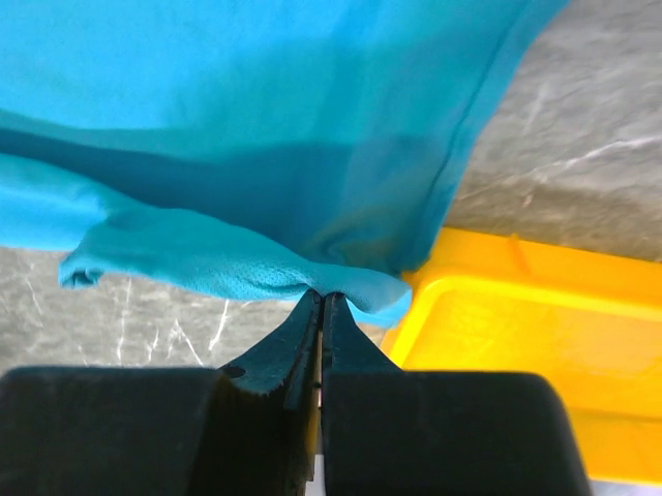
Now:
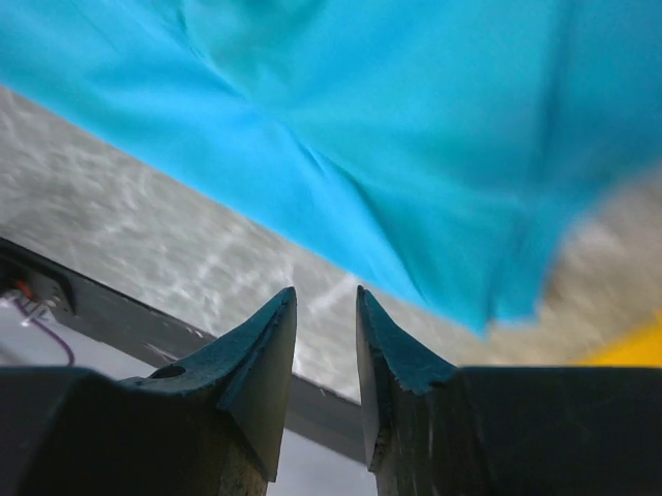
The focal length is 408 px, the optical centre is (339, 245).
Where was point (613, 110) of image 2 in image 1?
[296, 166]
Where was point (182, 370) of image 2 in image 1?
on the gripper
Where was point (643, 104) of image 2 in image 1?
[309, 159]
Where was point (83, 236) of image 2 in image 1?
[8, 363]
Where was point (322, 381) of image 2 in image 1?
hidden
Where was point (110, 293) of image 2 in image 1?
hidden
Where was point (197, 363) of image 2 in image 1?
on the gripper
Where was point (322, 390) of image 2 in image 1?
hidden
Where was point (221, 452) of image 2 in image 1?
on the gripper
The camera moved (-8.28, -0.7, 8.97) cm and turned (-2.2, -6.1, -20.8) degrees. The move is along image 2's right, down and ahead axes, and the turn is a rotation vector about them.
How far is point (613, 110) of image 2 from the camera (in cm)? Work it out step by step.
In image 1: (296, 166)
Lens distortion: small
Without the rotation = (296, 166) rotated by (2.2, 6.1, 20.8) degrees = (372, 148)
Parallax in x = 372 - 613 = -241 px
Pixels from centre = 372 - 339 = 33 px
Depth = (focal length × move right - pixels from centre × move ahead) / parallax = (408 × (-8.28) - 33 × 8.97) / (-241) = (-3378.24 - 296.01) / (-241) = -3674.25 / (-241) = 15.2 cm
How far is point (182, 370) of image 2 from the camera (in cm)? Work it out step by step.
In image 1: it moves with the camera, so can't triangulate
Depth ≈ 7.5 cm
